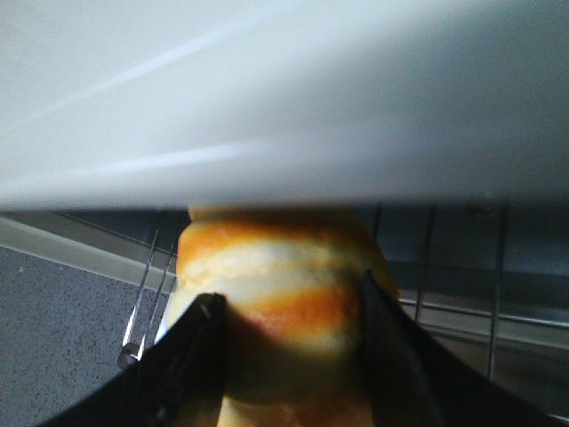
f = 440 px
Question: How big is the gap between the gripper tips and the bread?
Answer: Approximately 3 cm

